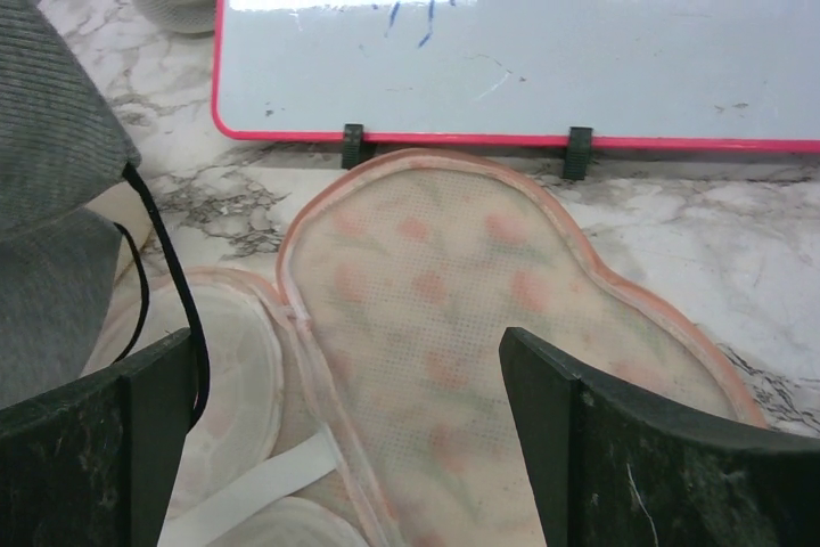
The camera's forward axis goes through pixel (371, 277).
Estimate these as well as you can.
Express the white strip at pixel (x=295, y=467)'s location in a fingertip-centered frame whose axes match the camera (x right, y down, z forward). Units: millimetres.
(-38, 95, 143)

